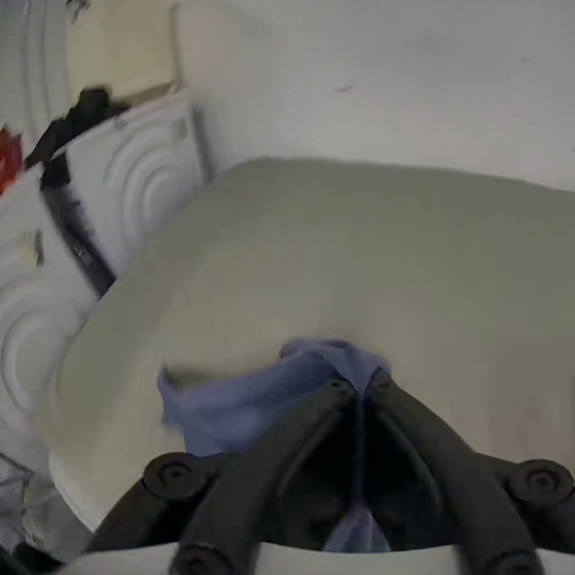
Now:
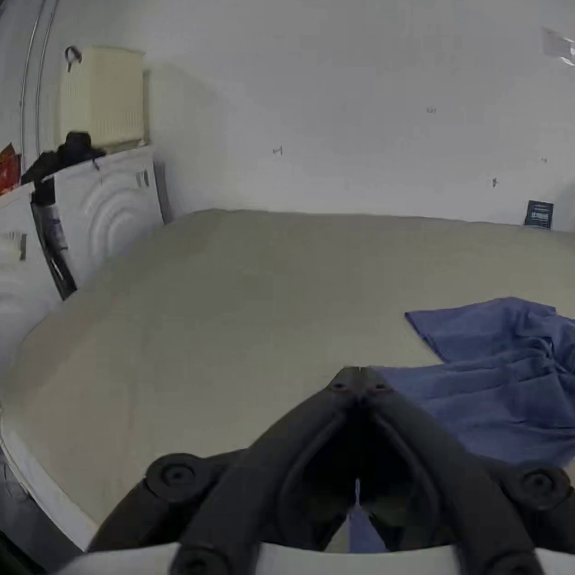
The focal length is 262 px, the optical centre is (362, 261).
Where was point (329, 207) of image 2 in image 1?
[401, 157]
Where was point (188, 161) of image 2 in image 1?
[231, 104]
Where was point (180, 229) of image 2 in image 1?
[225, 189]
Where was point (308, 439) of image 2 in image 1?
on the gripper
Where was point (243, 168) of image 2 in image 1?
[300, 110]
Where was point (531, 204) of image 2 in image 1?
out of view
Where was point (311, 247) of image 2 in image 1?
[401, 214]
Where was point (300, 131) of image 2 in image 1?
[371, 69]
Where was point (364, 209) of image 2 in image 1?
[440, 161]
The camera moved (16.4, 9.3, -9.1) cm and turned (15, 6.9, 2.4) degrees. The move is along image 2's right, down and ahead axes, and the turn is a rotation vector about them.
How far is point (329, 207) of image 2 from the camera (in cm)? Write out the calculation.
In image 1: (401, 157)
Lens distortion: too large to triangulate
Depth ≈ 112.8 cm
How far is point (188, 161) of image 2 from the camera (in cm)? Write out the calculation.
In image 1: (231, 104)
Lens distortion: too large to triangulate
Depth ≈ 100.7 cm
